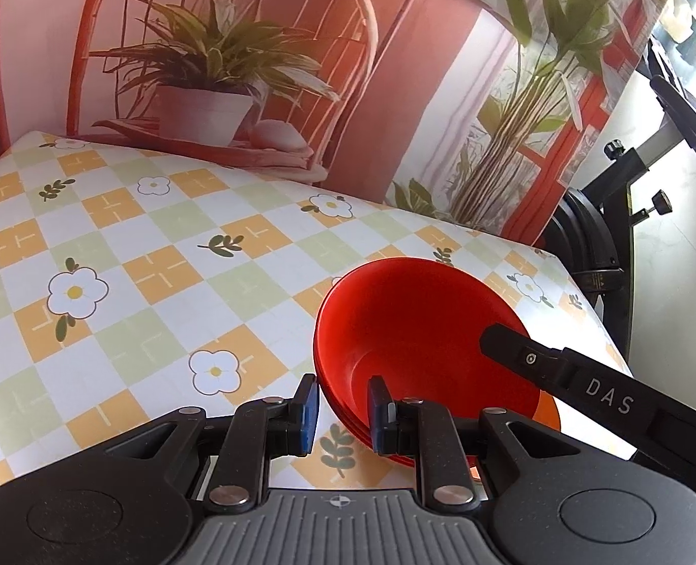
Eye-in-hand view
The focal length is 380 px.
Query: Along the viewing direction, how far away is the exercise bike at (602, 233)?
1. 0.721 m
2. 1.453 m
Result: 1
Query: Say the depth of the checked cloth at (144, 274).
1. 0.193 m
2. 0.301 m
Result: 2
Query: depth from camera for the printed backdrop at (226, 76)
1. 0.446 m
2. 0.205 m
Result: 1
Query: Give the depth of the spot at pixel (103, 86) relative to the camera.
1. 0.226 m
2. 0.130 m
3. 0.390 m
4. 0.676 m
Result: 3
